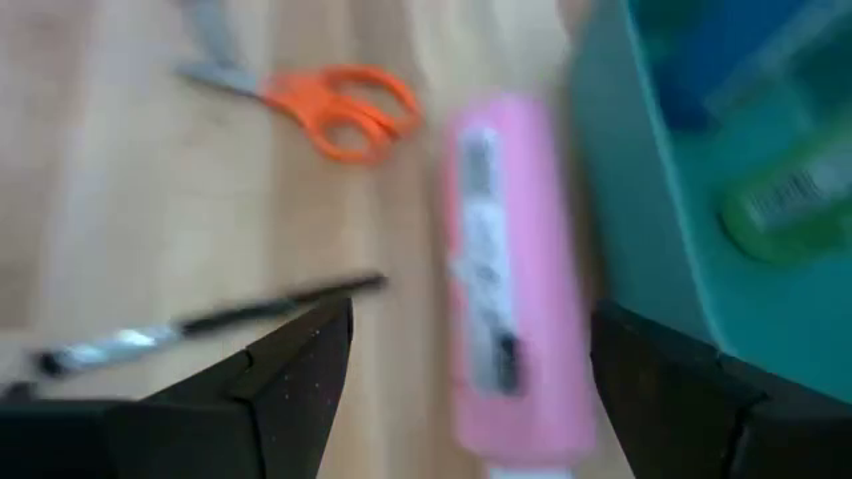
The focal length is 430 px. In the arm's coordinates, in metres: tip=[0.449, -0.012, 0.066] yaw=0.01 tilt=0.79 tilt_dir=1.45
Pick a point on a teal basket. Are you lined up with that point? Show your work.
Teal basket: pixel (764, 310)
Where the gripper would land if it went straight down: (428, 359)
Error right in the image ~ 0.165 m
Error up in the image ~ 0.026 m
Image right, in the arm's axes = (cos(yaw), sin(yaw)) = (cos(0.01), sin(0.01)) = (1.000, 0.010)
Image up, in the arm's axes = (-sin(yaw), cos(yaw)) = (-0.010, 1.000)
Move = error right * image right + error up * image up = 0.165 * (1.000, 0.010) + 0.026 * (-0.010, 1.000) = (0.165, 0.028) m
Target = tip + move = (0.449, -0.012) + (0.165, 0.028) = (0.614, 0.016) m
Distance to move = sqrt(0.165**2 + 0.028**2) = 0.167 m
Lined up (within 0.02 m)? 0.167 >= 0.02, so no
